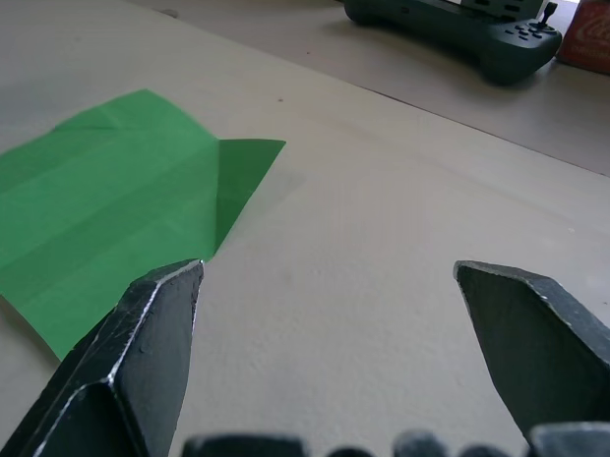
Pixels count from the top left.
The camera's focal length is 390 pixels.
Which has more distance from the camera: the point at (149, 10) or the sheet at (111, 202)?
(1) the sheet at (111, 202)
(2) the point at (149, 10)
(2) the point at (149, 10)
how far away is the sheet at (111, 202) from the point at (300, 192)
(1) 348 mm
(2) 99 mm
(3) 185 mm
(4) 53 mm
(2) 99 mm
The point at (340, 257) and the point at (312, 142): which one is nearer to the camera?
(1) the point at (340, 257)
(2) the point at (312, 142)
(1) the point at (340, 257)
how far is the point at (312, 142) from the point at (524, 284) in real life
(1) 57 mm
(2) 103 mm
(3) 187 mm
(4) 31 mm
(3) 187 mm
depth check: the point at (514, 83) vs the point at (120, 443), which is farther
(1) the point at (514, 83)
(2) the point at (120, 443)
(1) the point at (514, 83)
